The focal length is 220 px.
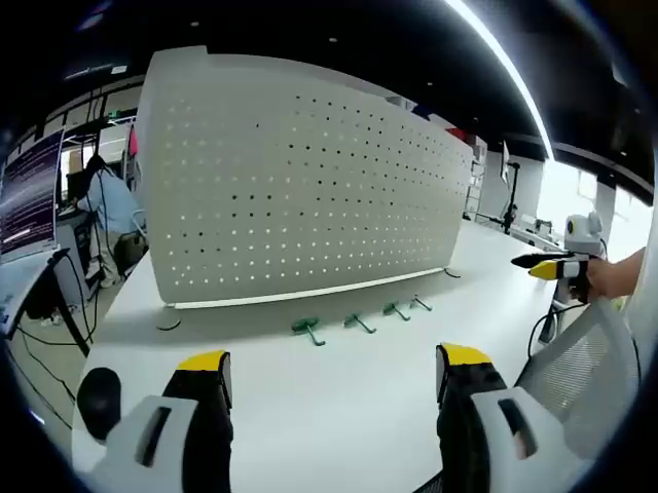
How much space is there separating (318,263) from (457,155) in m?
0.440

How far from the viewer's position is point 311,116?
28.0 centimetres

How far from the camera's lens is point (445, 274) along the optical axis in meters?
0.565

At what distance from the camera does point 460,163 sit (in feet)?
1.531

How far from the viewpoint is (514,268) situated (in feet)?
2.243

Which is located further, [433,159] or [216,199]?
[433,159]

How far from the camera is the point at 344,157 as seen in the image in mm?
330

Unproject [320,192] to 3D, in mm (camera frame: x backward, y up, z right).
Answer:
(-335, 92, -19)

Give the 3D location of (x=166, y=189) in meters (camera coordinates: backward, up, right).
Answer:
(-0.226, 0.085, -0.229)

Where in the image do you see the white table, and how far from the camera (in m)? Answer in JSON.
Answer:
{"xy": [339, 411], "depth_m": 0.189}

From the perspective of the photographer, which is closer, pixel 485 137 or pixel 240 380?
pixel 240 380

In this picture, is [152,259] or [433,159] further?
[433,159]

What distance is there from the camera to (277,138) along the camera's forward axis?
0.273 meters

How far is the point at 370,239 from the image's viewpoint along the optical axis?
41.8 centimetres

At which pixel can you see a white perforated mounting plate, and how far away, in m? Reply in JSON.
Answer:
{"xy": [298, 185], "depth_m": 0.315}

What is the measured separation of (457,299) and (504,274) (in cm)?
38.3

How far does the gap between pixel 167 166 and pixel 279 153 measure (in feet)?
0.541

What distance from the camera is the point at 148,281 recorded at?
0.335m

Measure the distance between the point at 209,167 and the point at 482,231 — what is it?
1.756 metres
